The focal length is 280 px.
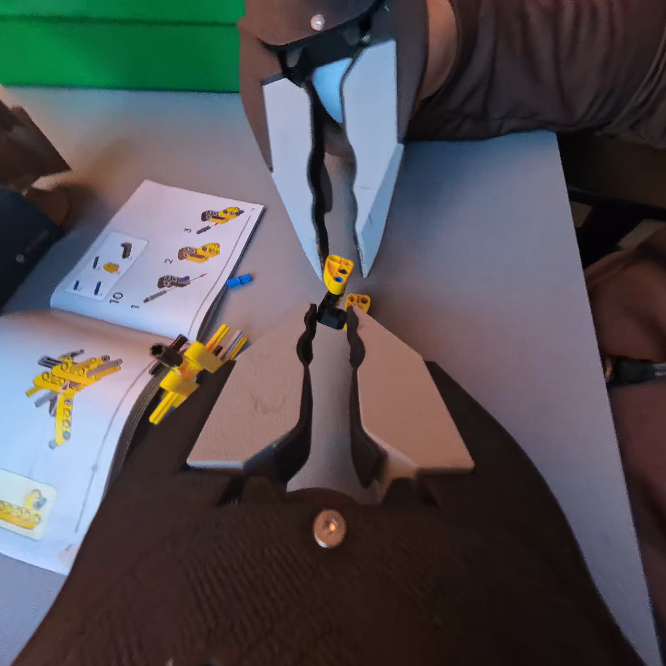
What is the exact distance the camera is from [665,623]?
147 millimetres

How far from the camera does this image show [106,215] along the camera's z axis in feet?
0.699

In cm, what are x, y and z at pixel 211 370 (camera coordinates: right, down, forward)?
(-6.4, 2.0, 14.6)

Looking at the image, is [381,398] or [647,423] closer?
[381,398]

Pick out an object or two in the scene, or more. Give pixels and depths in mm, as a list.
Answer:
- grey table (468, 252): 204 mm

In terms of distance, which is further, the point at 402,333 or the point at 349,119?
the point at 402,333

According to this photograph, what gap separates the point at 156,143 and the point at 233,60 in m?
0.102

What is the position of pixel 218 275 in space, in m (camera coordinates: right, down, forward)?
(-0.078, -0.039, 0.190)

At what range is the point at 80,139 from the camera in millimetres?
247

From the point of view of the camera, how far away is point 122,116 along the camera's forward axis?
10.25 inches

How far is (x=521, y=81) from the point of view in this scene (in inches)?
8.50

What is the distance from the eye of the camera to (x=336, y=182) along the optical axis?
0.756 feet

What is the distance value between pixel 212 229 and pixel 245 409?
0.175 metres

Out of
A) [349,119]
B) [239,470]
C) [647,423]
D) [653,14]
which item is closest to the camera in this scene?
[239,470]

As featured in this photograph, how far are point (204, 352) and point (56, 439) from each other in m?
0.078

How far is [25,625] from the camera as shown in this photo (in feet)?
0.395

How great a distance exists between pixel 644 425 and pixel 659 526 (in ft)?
0.173

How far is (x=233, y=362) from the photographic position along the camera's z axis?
0.094 m
